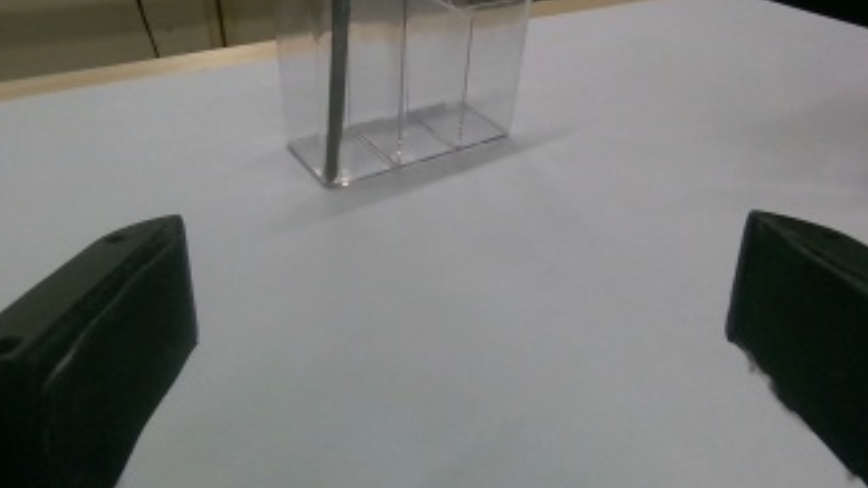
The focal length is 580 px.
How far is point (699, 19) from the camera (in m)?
0.568
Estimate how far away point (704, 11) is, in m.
0.591
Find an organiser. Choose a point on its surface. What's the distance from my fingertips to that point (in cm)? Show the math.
Where the fingertips would meet: pixel (456, 232), depth ~ 11.2 cm
Organiser: pixel (428, 19), depth ~ 27.6 cm
Forward = object depth - fingertip depth = 27.6 - 11.2 = 16.4 cm
Right of the fingertips ~ 0.2 cm
Down from the fingertips ~ -9.2 cm
Total distance = sqrt(forward**2 + right**2 + down**2) = sqrt(16.4**2 + 0.2**2 + (-9.2)**2) = 18.8 cm
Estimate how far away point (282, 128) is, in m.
0.353
